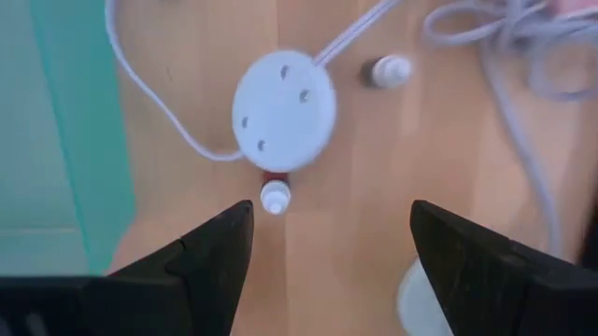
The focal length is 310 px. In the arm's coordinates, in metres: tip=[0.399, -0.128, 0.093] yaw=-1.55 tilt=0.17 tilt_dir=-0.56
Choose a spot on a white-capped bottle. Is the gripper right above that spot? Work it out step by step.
White-capped bottle: pixel (275, 195)
Going straight down, the gripper lands at: (300, 162)
Error right in the image ≈ -0.018 m
Error up in the image ≈ -0.012 m
Image right, in the arm's axes = (cos(yaw), sin(yaw)) = (cos(-1.55), sin(-1.55)) = (0.021, -1.000)
Image up, in the arm's axes = (-sin(yaw), cos(yaw)) = (1.000, 0.021)
Move = error right · image right + error up · image up = -0.018 · (0.021, -1.000) + (-0.012) · (1.000, 0.021) = (-0.012, 0.018) m
Goal = tip + move = (0.399, -0.128) + (-0.012, 0.018) = (0.387, -0.110) m
Length of the move = √((-0.012)² + 0.018²) = 0.022 m
Lined up (within 0.02 m)? 0.022 ≥ 0.02, so no
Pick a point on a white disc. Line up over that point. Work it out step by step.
White disc: pixel (283, 110)
Going straight down, the gripper lands at: (300, 162)
Error right in the image ≈ -0.013 m
Error up in the image ≈ 0.036 m
Image right, in the arm's axes = (cos(yaw), sin(yaw)) = (cos(-1.55), sin(-1.55)) = (0.021, -1.000)
Image up, in the arm's axes = (-sin(yaw), cos(yaw)) = (1.000, 0.021)
Move = error right · image right + error up · image up = -0.013 · (0.021, -1.000) + 0.036 · (1.000, 0.021) = (0.036, 0.014) m
Goal = tip + move = (0.399, -0.128) + (0.036, 0.014) = (0.435, -0.114) m
Length of the move = √(0.036² + 0.014²) = 0.039 m
Already lined up (within 0.02 m)? 0.039 ≥ 0.02, so no
